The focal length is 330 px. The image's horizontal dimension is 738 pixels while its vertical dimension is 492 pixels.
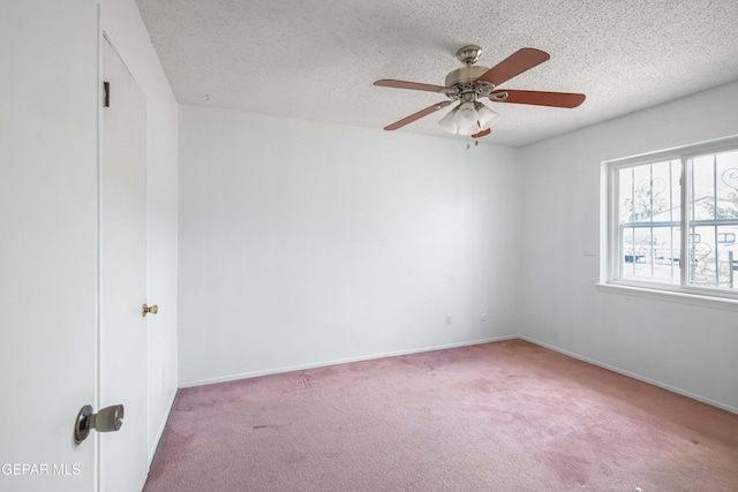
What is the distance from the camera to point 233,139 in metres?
3.25

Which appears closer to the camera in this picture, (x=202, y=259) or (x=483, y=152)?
(x=202, y=259)

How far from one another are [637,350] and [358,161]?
346 centimetres

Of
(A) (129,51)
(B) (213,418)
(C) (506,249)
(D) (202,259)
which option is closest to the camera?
(A) (129,51)

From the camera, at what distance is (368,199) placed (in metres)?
3.80

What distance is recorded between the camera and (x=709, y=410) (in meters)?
2.67

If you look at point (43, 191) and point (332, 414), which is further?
point (332, 414)

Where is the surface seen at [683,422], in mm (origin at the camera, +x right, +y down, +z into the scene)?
(2361, 1326, 2492)

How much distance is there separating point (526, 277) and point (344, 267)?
2.61 metres

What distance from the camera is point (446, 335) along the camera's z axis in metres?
4.21

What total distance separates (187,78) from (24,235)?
100 inches

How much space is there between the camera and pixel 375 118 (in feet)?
11.3

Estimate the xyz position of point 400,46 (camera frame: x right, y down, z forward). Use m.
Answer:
(0.21, -1.31, 2.18)

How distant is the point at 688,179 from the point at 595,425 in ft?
7.89

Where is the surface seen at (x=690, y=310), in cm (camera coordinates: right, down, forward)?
(284, 57, 294)

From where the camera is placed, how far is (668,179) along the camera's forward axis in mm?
3229

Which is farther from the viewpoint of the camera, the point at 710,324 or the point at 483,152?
the point at 483,152

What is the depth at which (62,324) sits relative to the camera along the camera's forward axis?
2.38 ft

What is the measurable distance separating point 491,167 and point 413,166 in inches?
47.5

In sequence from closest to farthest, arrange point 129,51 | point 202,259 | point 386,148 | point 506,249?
1. point 129,51
2. point 202,259
3. point 386,148
4. point 506,249

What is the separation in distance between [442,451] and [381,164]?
9.40 ft

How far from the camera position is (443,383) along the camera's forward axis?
3.18m

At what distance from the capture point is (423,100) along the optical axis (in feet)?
9.91
